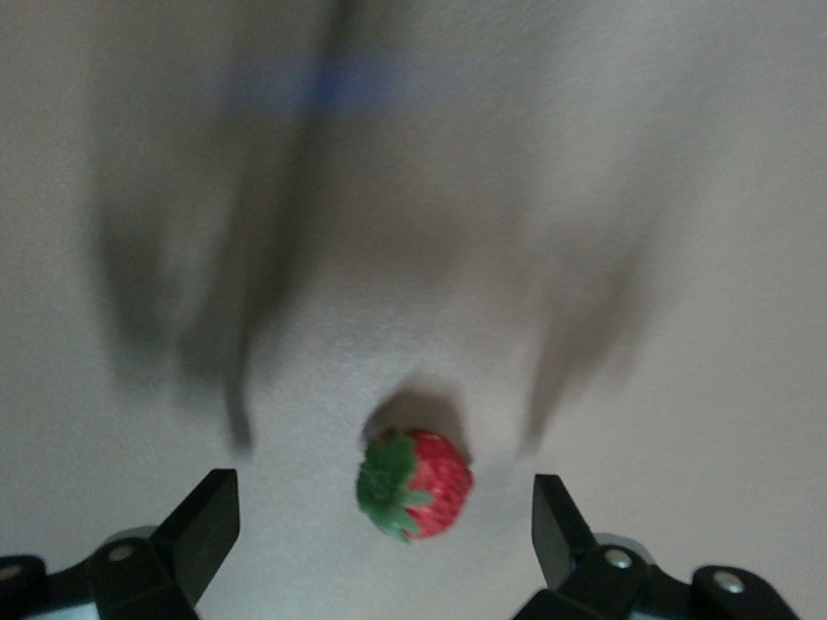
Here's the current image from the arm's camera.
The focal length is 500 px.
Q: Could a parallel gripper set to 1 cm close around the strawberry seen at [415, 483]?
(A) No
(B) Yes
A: A
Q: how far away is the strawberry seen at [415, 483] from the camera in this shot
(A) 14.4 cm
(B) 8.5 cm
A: A
